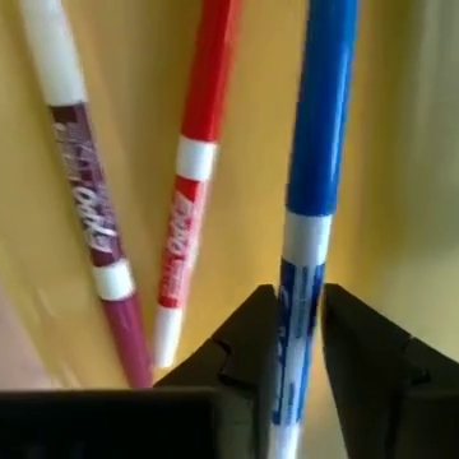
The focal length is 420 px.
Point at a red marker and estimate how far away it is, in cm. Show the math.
Position in the image: (205, 65)
Endpoints: (175, 179), (208, 185)
Size in pixels = sqrt((208 - 175)**2 + (185 - 179)**2) = 34 px
Actual size ~ 1.0 cm
Depth = focal length * actual size / size in pixels = 420 * 1.0 / 34 = 12.4 cm
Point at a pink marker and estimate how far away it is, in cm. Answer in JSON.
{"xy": [52, 46], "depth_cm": 9.7}
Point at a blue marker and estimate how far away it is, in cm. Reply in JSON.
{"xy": [296, 314], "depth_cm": 9.1}
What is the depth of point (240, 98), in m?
0.127
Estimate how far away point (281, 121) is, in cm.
13.7
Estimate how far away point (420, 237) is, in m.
0.157
